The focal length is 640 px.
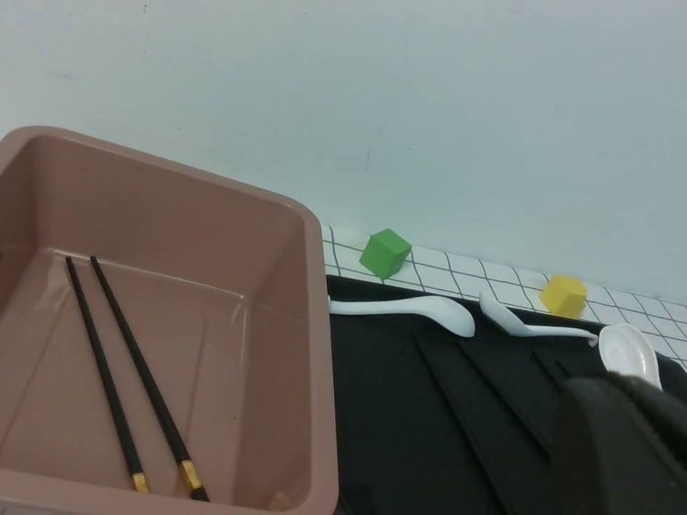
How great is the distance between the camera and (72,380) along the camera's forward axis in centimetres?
42.4

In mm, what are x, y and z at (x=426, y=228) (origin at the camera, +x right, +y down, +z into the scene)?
(96, -33, 744)

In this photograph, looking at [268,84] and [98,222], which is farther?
[268,84]

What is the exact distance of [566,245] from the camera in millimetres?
794

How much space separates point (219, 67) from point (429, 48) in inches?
7.74

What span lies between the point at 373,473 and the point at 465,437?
105mm

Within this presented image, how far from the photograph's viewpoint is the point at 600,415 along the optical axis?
0.324 ft

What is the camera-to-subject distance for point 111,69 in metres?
0.577

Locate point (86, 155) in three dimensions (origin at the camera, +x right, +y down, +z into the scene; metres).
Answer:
(-0.194, -0.077, 0.494)

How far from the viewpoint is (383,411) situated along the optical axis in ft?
1.630

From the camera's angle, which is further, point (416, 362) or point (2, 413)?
point (416, 362)

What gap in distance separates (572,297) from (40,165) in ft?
1.824

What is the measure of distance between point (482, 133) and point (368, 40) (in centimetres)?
16.3

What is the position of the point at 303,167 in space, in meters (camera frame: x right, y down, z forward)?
(-0.042, -0.093, 0.670)

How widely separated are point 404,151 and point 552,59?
6.67 inches

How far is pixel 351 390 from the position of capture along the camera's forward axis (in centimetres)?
50.1

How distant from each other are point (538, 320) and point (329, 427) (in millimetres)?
422

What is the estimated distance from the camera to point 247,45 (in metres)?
0.583

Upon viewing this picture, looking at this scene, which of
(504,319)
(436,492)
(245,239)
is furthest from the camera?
(504,319)

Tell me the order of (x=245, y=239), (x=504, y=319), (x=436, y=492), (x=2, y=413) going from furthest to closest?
(x=504, y=319) → (x=245, y=239) → (x=436, y=492) → (x=2, y=413)

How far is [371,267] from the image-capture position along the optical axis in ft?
2.187

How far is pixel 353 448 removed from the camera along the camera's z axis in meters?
0.452

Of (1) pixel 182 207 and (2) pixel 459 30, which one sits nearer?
(1) pixel 182 207
